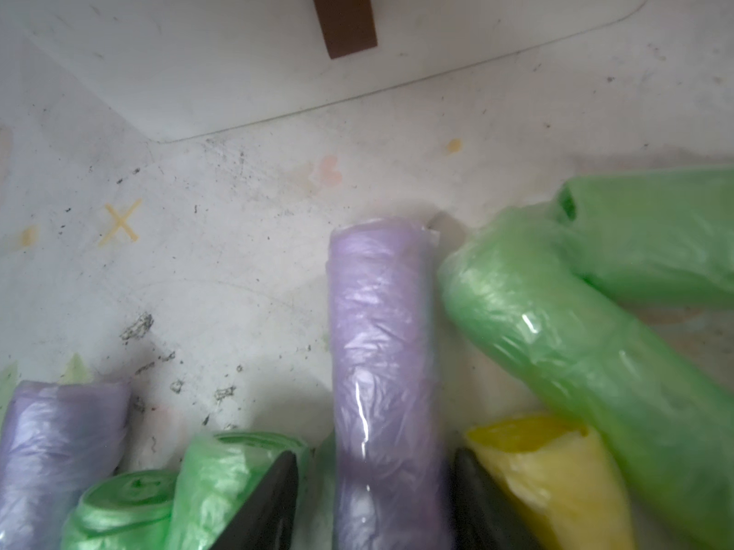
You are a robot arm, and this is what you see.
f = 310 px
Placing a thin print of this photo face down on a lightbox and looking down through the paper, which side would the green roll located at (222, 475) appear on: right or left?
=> Right
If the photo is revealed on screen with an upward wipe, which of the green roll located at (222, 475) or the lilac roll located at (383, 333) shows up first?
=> The green roll
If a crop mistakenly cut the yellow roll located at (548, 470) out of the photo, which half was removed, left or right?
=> Right
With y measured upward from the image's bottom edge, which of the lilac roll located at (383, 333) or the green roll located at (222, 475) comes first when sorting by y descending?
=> The lilac roll
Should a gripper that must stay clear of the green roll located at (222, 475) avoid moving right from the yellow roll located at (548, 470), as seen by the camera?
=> No
